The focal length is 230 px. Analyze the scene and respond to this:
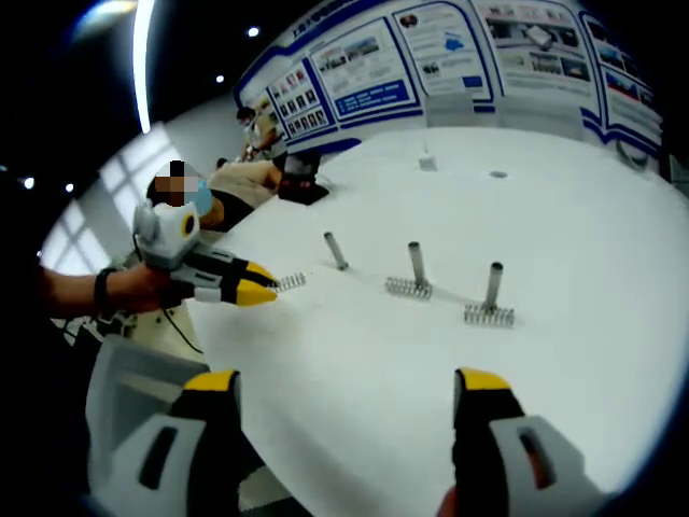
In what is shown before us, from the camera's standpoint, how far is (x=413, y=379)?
0.171m

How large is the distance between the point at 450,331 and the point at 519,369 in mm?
79

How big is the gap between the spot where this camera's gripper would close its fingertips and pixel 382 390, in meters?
0.070

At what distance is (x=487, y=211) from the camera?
301mm

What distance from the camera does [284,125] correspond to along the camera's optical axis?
3.092 m

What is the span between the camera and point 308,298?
0.295m

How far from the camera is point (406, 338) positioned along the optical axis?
20.5 cm

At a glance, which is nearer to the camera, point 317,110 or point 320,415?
point 320,415

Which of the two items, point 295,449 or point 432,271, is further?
point 432,271

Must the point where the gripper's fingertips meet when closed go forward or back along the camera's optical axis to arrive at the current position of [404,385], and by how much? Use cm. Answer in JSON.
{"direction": "forward", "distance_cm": 4.5}

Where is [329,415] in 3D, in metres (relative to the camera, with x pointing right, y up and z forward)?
(-0.016, -0.131, 0.170)

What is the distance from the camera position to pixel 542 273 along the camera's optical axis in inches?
7.39

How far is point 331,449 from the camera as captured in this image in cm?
14.3

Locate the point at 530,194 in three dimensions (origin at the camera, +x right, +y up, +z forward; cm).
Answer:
(32.6, 13.0, 29.3)

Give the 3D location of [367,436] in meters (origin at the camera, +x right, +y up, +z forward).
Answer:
(0.016, -0.137, 0.145)

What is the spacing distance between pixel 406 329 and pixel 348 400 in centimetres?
8.8

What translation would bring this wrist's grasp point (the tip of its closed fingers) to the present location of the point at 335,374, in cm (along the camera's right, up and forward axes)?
(-1.6, -4.1, 7.5)

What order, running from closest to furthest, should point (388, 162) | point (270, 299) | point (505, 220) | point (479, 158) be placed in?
point (270, 299) → point (505, 220) → point (479, 158) → point (388, 162)

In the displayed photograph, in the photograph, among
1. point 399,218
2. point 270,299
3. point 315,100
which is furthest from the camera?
point 315,100

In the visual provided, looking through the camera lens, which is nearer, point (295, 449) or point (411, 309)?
point (295, 449)

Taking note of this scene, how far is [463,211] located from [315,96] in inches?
118.57

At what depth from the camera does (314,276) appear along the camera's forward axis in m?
0.327

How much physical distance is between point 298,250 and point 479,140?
2.243ft

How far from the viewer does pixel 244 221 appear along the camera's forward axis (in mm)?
680

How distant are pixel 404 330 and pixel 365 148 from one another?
887mm

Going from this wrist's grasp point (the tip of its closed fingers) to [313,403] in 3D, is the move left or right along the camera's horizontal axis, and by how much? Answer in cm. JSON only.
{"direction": "left", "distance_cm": 3.6}

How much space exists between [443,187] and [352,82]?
2453 mm
